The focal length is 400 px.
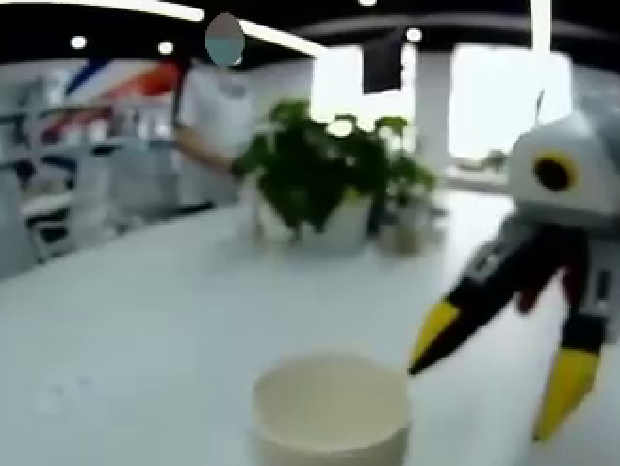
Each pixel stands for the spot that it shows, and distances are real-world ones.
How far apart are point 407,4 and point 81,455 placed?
5.089m

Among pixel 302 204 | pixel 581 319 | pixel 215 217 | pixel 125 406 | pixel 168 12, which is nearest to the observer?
pixel 581 319

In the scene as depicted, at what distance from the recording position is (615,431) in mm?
251

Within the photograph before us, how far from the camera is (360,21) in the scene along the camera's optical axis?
4534mm

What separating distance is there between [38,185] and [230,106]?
12.891ft

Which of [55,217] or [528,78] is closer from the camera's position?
[55,217]

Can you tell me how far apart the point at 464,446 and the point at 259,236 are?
26.42 inches

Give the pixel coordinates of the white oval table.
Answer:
(16, 440)

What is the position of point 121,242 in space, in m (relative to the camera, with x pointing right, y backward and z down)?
(-0.504, -0.993, 0.004)

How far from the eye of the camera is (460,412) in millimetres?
308

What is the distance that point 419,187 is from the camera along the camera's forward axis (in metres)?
0.767

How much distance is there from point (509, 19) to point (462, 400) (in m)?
4.750

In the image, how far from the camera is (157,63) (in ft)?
17.307

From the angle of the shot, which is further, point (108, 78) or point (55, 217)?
point (108, 78)

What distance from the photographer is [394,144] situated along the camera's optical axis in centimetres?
74.5

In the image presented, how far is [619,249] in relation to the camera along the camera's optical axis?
0.192 metres

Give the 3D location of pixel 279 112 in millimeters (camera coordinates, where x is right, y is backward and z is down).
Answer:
(-65, -799, -249)

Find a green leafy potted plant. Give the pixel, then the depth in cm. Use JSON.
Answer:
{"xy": [326, 176], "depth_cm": 71.5}

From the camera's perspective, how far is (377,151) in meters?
0.723
